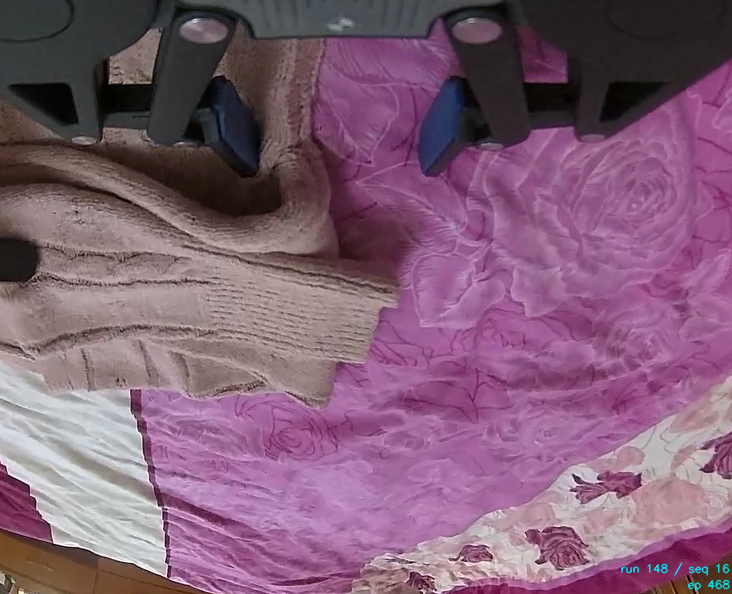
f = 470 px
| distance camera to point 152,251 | 17.4cm |
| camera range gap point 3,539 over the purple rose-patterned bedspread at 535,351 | 131.1cm |
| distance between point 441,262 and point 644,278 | 11.0cm |
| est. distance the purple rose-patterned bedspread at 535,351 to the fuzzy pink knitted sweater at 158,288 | 20.1cm |
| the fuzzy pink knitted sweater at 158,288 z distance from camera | 19.3cm |
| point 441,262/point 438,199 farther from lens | point 441,262 |
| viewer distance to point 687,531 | 44.9cm |
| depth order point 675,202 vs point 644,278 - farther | point 644,278 |
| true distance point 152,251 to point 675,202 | 22.2cm |
